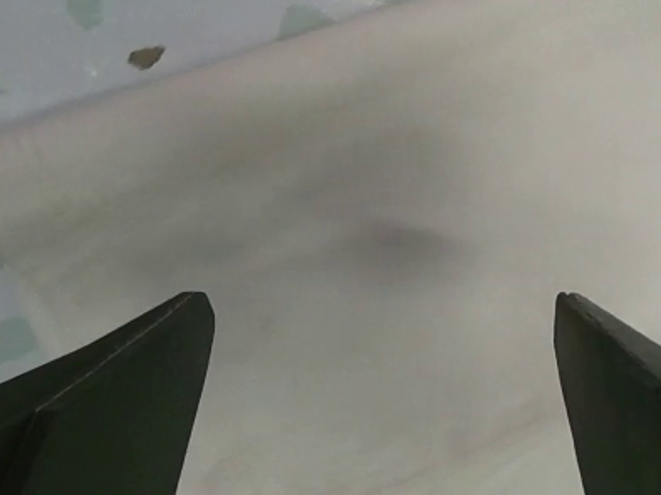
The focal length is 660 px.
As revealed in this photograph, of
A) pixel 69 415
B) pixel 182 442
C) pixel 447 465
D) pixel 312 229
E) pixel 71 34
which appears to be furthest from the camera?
pixel 447 465

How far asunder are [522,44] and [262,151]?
77mm

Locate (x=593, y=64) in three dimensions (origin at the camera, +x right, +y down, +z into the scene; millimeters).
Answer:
(74, -52, 175)

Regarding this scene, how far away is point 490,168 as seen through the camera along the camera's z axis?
7.20 inches

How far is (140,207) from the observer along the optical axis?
0.178m

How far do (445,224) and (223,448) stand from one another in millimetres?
95

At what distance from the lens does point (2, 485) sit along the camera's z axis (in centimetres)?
7.9

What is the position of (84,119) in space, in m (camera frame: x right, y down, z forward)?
(-0.061, -0.032, 0.170)

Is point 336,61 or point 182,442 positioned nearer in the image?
point 182,442

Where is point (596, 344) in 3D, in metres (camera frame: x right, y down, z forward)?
(0.047, 0.017, 0.112)

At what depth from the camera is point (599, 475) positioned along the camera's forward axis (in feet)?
0.363

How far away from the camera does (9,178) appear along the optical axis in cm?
17.3

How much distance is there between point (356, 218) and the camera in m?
0.185

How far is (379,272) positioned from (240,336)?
0.044 m

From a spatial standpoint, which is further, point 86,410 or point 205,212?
point 205,212

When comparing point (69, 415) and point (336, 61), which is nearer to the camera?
point (69, 415)

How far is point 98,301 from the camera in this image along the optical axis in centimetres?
18.7

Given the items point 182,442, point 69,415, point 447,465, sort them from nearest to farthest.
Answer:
point 69,415, point 182,442, point 447,465

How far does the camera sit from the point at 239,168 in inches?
6.97

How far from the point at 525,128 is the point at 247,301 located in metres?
0.093

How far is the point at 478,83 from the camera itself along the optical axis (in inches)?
6.86

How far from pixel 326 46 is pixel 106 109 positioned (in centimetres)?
5.7

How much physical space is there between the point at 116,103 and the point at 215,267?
0.164 ft
